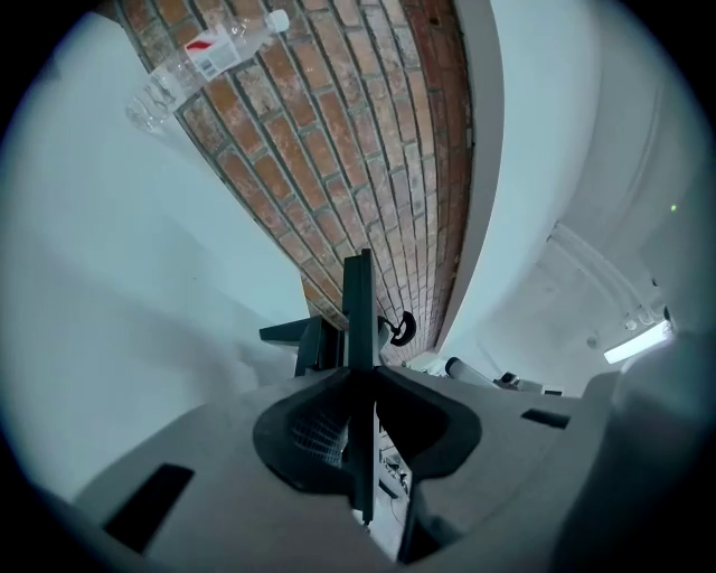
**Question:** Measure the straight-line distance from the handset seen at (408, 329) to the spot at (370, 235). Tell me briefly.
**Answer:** Looks like 18.6 inches.

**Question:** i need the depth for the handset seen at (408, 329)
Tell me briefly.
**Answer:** Depth: 29.9 inches.

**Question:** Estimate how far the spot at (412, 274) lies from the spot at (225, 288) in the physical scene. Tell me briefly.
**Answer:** Somewhere around 29.6 inches.

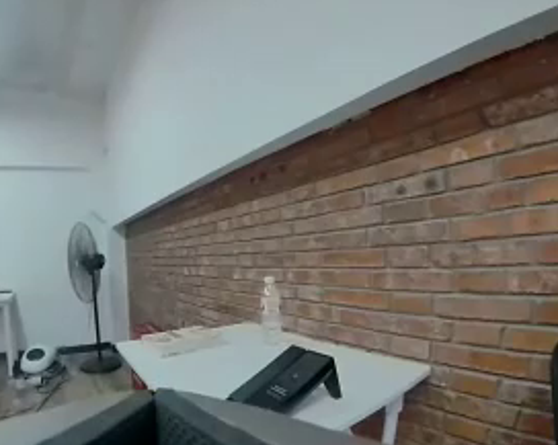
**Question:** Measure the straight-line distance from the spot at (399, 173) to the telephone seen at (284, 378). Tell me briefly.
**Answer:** Looks like 23.9 inches.

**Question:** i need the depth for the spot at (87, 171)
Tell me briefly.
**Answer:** Depth: 118.7 inches.

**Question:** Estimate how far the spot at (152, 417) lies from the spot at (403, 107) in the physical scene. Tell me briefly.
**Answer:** Somewhere around 37.1 inches.

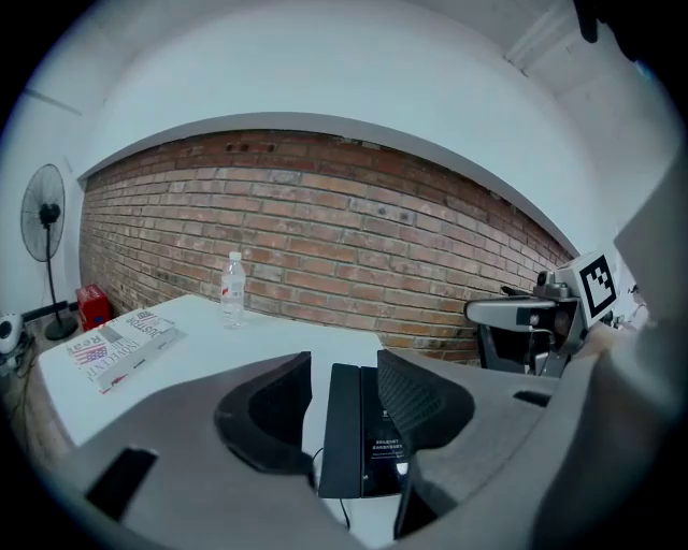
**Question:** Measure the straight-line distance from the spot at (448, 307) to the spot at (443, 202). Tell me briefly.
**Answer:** Looks like 16.9 inches.

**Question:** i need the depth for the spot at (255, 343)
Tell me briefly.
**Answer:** Depth: 15.4 inches.

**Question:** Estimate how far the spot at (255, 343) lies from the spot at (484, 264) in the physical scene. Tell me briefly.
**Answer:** Somewhere around 36.0 inches.

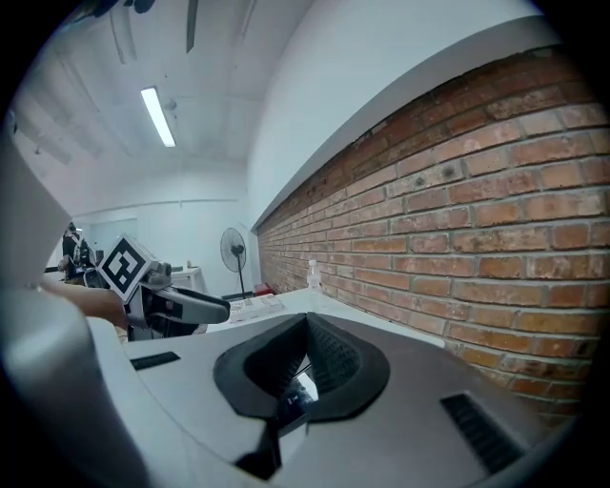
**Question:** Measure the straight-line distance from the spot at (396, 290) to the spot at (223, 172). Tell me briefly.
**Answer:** Looks like 144.7 inches.

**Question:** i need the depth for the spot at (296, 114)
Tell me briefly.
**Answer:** Depth: 25.5 inches.

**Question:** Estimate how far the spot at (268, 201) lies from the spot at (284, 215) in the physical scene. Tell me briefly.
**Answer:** Somewhere around 7.9 inches.

